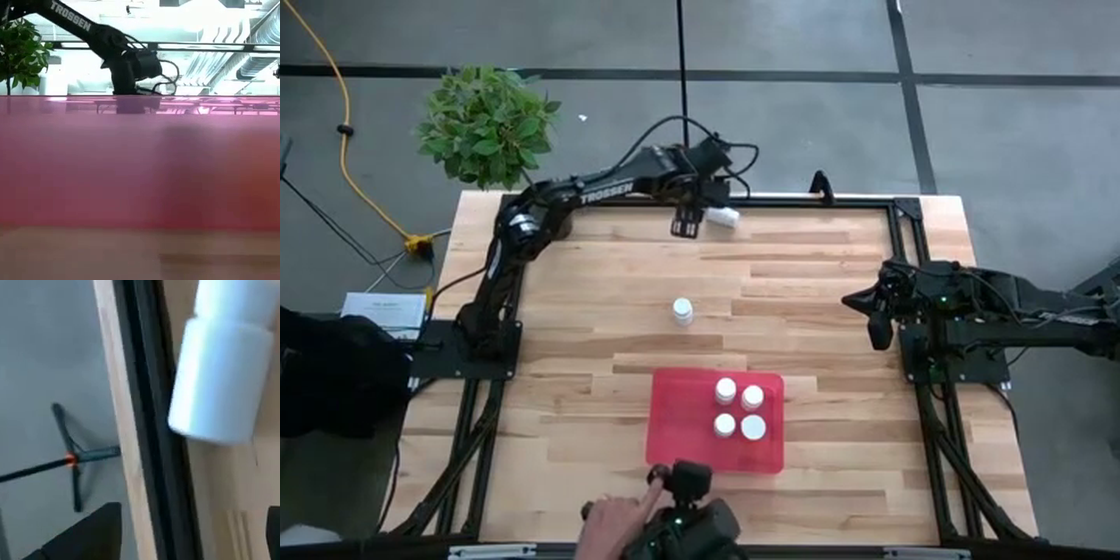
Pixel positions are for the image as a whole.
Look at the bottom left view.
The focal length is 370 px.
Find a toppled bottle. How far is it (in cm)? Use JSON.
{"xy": [223, 355], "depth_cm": 15.3}
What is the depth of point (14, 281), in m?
1.32
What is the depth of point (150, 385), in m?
0.20
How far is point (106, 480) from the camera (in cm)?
128.6
